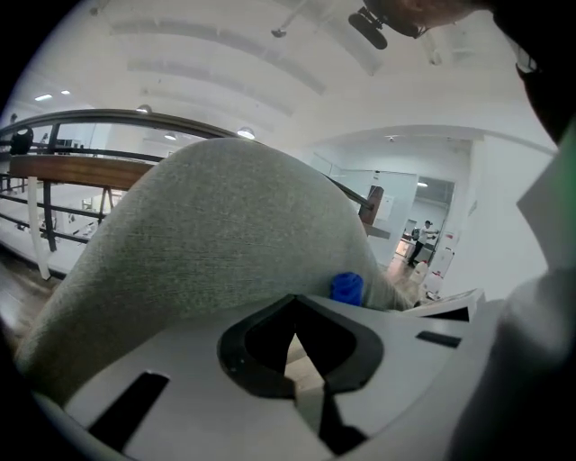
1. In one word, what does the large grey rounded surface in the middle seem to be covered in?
Fabric
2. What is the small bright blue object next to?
It is next to the large grey fabric-covered surface.
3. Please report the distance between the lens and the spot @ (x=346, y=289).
Roughly 17.2 centimeters.
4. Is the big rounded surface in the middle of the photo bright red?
No, it's grey.
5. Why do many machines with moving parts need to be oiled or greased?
Lubrication reduces friction and wear between the moving parts.
